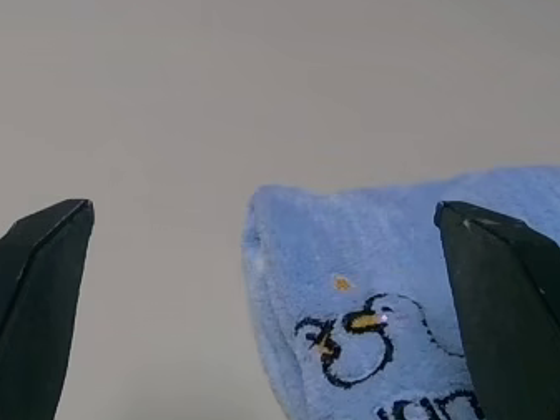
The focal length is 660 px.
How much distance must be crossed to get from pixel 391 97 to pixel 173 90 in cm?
12.4

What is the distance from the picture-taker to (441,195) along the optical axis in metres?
0.23

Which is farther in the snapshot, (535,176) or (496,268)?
(535,176)

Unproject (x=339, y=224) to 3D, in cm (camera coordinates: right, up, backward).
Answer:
(1.9, -0.5, -21.5)

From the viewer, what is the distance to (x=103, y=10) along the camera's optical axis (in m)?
0.45

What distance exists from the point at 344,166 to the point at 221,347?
127mm

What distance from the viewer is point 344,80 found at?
15.43 inches

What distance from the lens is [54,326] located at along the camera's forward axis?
101 mm

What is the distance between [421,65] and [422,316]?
27.6 centimetres

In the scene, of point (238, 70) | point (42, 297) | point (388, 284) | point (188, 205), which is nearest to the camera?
point (42, 297)

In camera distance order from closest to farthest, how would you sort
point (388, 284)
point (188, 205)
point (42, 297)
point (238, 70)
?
point (42, 297) → point (388, 284) → point (188, 205) → point (238, 70)

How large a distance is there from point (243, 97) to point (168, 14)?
0.436ft

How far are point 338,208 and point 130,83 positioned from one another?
0.611 ft

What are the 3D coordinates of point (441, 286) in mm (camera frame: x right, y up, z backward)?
(43, -20, -185)

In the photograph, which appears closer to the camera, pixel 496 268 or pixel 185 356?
pixel 496 268

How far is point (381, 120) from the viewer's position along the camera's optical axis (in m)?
0.36

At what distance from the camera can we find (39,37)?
1.318ft

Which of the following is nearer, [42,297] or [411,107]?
[42,297]

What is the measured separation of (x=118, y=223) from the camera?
0.26m

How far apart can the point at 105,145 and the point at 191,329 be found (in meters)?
0.12

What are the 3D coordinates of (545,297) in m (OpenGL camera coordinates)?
(0.036, -0.012, -0.095)

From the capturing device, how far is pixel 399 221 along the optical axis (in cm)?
21.6

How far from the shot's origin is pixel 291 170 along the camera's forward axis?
30.9 cm
